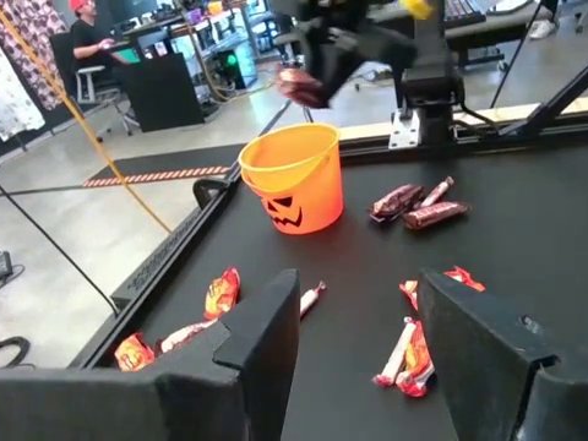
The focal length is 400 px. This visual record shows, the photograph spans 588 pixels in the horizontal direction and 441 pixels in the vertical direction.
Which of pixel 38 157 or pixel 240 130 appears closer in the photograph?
pixel 240 130

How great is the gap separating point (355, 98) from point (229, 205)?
318.2 cm

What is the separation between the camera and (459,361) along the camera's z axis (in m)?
0.079

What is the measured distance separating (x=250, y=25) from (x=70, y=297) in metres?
4.255

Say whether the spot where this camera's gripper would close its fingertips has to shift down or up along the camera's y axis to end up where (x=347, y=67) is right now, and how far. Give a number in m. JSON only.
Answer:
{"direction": "up", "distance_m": 0.186}

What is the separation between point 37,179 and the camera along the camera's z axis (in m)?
4.159

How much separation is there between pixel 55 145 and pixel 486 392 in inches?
233.55

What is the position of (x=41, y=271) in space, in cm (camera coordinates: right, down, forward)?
(-157.0, 31.8, 257.1)

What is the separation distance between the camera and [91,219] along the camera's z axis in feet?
9.911

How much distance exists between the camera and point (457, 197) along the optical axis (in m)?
0.546

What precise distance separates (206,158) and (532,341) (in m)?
3.493

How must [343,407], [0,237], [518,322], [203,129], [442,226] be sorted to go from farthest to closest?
[203,129] > [0,237] > [442,226] > [343,407] > [518,322]

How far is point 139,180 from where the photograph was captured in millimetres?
3399

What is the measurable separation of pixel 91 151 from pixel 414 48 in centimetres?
474.4

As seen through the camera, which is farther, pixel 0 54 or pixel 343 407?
pixel 0 54

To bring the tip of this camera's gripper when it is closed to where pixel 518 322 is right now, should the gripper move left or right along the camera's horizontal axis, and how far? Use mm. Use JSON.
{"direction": "right", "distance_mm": 23}

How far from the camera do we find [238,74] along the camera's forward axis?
4957 mm

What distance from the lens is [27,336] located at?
80.67 inches

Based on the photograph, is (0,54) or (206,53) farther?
(0,54)

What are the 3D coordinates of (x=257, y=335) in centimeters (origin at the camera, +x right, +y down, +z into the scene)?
(-0.6, 2.0, 6.9)

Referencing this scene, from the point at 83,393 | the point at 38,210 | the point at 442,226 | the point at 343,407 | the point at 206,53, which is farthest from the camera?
the point at 206,53

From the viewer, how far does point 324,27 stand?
414 mm

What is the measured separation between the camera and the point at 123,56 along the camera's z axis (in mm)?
4238

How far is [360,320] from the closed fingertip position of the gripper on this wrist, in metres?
0.323

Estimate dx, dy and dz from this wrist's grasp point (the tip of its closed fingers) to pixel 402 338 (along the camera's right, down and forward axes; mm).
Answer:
(85, 92, 260)

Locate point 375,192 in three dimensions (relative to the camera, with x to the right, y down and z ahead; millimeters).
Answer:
(128, -43, 614)

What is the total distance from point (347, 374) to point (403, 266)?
0.507 feet
